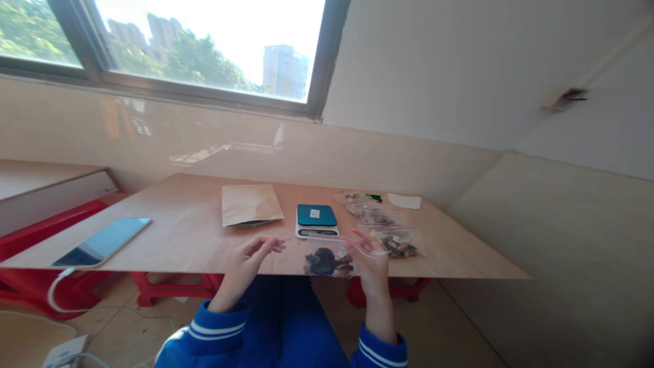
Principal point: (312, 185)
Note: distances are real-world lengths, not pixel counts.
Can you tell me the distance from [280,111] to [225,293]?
69.1cm

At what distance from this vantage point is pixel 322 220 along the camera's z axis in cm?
53.6

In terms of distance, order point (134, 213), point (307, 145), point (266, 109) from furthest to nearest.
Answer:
point (307, 145) > point (266, 109) > point (134, 213)

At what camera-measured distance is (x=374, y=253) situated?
0.942 feet

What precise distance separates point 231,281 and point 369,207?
504mm

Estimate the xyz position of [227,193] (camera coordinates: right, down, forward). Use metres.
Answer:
(-0.292, 0.038, 0.561)

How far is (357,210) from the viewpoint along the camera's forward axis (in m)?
0.611

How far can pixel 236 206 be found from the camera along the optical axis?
51.2 centimetres

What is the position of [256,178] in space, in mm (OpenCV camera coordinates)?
(-241, -39, 704)

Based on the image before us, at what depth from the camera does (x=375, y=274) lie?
0.888ft

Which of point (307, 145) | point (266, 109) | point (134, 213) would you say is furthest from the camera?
point (307, 145)

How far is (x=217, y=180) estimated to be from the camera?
2.158 feet

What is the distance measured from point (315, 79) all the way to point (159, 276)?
1378 mm

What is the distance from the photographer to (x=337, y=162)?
0.738 metres

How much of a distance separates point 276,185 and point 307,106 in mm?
421

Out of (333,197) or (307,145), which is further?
(307,145)

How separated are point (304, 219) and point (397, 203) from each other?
0.483 meters

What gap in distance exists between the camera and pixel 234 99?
597 mm

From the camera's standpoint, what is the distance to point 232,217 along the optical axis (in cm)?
47.7

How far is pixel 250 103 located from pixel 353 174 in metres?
0.561

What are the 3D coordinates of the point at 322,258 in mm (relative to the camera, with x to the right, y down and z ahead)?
(19, 181, 304)

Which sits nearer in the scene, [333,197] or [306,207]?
[306,207]
